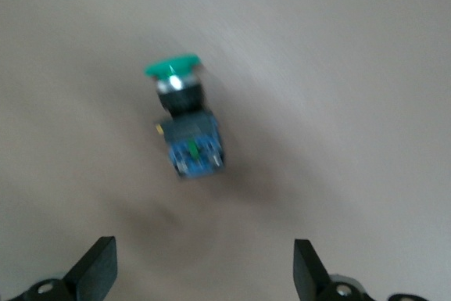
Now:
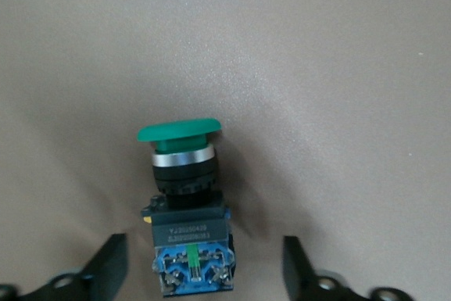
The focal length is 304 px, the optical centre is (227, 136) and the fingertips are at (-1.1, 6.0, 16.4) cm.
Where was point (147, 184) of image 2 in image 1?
[157, 112]
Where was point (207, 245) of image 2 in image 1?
[201, 140]
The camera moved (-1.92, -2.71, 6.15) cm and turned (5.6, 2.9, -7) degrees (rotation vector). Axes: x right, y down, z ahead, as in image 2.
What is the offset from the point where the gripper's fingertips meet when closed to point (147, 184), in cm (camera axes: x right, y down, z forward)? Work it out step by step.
Same point in image 1: (157, 112)
Lens distortion: small
With the camera's turn undone = (157, 112) rotated by (-5.6, -2.9, 7) degrees = (143, 132)
Disparity in y = 132 − 184 = -52 px
Pixels from centre = 132 − 136 = -4 px
Depth = (focal length × move down − pixels from centre × move ahead) ÷ disparity = (304 × (-2.71) − (-4) × 6.15) ÷ (-52) = (-823.84 − (-24.6)) ÷ (-52) = -799.24 ÷ (-52) = 15.4 cm
Right of the camera = (x − centre x) × depth ÷ focal length = (147 − 227) × 15.4 ÷ 304 = -4.1 cm
Down from the camera = (y − centre y) × depth ÷ focal length = (184 − 136) × 15.4 ÷ 304 = 2.4 cm
From the fingertips = (right, down, depth) − fingertips = (-4.1, 2.4, 15.4) − (-1.1, 6.0, 16.4) = (-3.0, -3.6, -1.0) cm
Between the fingers? no
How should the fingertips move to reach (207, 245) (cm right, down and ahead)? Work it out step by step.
Same point in image 1: (201, 140)
Lens distortion: small
With the camera's turn undone = (201, 140) rotated by (-5.6, -2.9, 7) degrees = (183, 166)
Disparity in y = 166 − 245 = -79 px
Pixels from centre = 166 − 136 = 30 px
Depth = (focal length × move down − pixels from centre × move ahead) ÷ disparity = (304 × (-2.71) − 30 × 6.15) ÷ (-79) = (-823.84 − 184.5) ÷ (-79) = -1008.34 ÷ (-79) = 12.8 cm
Right of the camera = (x − centre x) × depth ÷ focal length = (207 − 227) × 12.8 ÷ 304 = -0.8 cm
Down from the camera = (y − centre y) × depth ÷ focal length = (245 − 136) × 12.8 ÷ 304 = 4.6 cm
From the fingertips = (right, down, depth) − fingertips = (-0.8, 4.6, 12.8) − (-1.1, 6.0, 16.4) = (0.3, -1.4, -3.6) cm
Between the fingers? maybe
